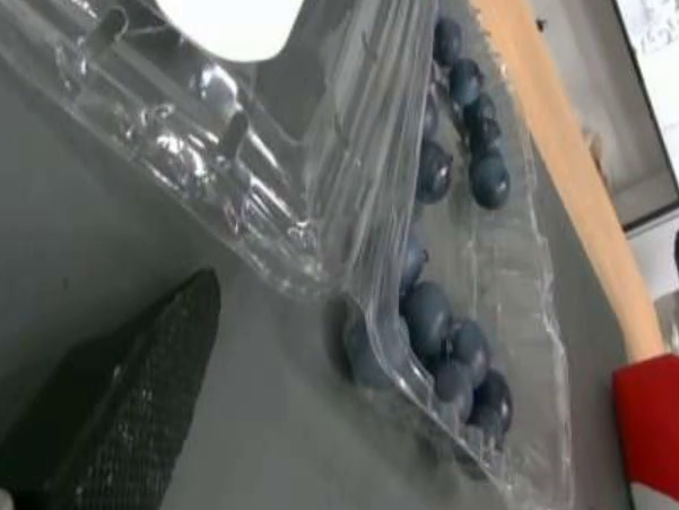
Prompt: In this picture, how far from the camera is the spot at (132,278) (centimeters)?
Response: about 11 centimeters

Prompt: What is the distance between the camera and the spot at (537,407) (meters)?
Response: about 0.20 meters

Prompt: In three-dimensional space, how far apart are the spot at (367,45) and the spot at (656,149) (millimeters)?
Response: about 3331 millimeters

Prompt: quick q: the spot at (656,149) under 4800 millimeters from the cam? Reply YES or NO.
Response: YES

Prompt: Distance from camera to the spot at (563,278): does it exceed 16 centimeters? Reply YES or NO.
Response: YES

